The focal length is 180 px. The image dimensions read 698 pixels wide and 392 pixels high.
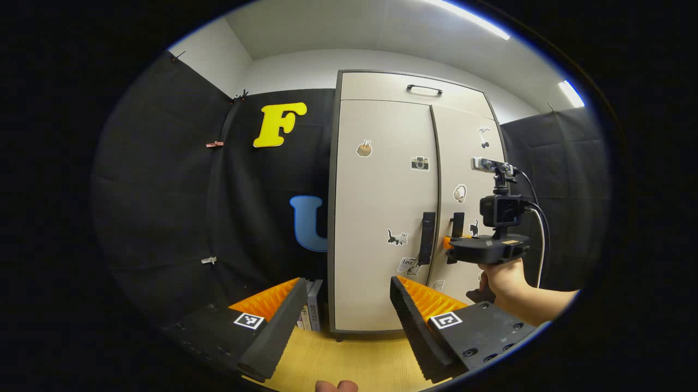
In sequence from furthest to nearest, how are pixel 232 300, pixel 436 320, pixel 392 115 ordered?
pixel 232 300 > pixel 392 115 > pixel 436 320

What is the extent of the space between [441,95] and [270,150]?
80.8 cm

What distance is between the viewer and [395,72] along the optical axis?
1.385 ft

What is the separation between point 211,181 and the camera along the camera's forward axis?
68.4 centimetres

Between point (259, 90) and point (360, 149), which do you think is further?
point (259, 90)

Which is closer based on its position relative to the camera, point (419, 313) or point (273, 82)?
point (419, 313)

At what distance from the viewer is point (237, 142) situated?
75.2 cm

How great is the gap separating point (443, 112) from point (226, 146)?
1.00 metres

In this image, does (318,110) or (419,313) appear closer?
(419,313)

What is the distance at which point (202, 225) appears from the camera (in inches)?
24.33

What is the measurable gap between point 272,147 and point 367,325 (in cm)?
97.8

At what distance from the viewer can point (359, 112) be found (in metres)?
0.42

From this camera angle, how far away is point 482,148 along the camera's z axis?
0.39 m

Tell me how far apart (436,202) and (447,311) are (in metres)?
0.37

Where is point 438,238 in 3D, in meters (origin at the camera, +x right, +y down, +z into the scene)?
(0.215, 0.111, 0.399)

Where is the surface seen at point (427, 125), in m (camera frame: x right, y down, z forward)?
(0.203, -0.228, 0.408)

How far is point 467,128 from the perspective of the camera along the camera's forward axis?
39.8 centimetres

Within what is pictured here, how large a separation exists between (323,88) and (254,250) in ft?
3.66

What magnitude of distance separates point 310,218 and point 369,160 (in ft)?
1.77

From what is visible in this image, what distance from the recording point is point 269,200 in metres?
0.82

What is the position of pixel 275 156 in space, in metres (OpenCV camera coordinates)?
(-0.393, -0.248, 0.811)

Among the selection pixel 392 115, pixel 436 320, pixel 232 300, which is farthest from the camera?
pixel 232 300

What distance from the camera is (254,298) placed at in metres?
0.10
